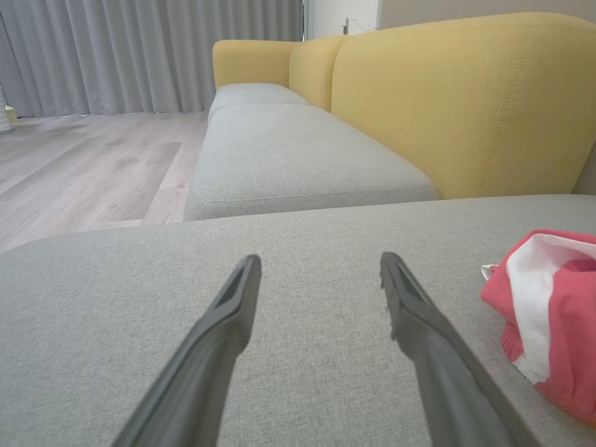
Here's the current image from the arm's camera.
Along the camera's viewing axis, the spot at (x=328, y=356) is 0.224 meters out.
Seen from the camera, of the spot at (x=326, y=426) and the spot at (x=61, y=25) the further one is the spot at (x=61, y=25).
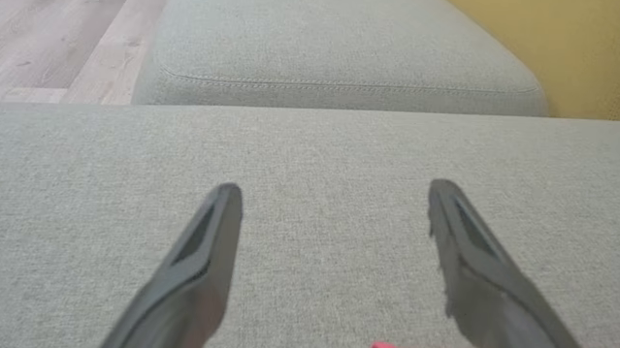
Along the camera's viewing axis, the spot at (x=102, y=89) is 1.232 meters out.
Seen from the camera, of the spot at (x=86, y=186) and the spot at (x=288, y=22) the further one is the spot at (x=288, y=22).
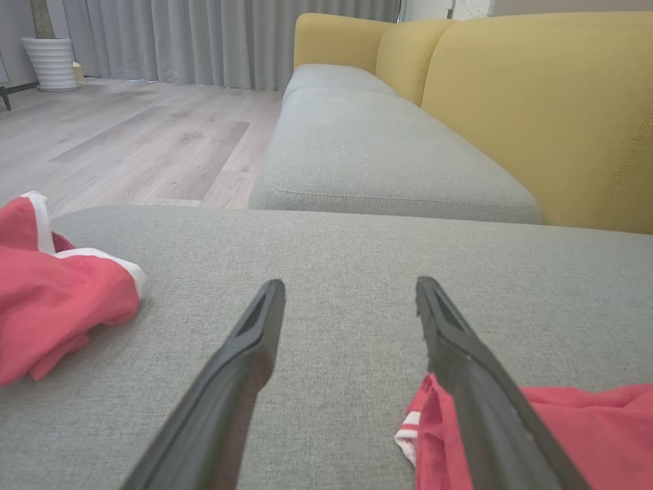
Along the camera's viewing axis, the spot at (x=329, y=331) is 0.241 meters out.
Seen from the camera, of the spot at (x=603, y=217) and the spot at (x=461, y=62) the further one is the spot at (x=461, y=62).
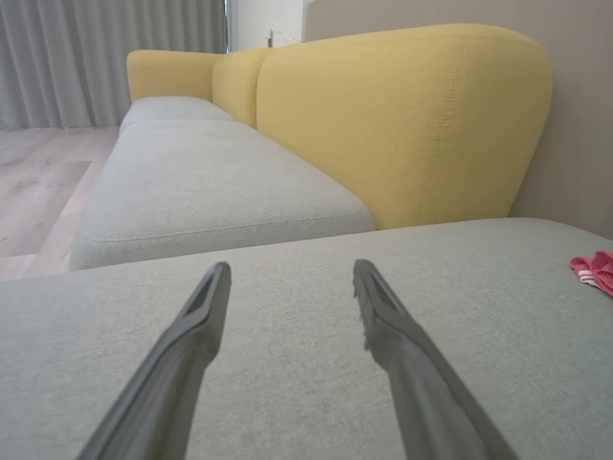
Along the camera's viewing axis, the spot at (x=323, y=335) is 0.249 meters out.
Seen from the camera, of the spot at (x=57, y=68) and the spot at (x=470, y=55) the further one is the spot at (x=57, y=68).
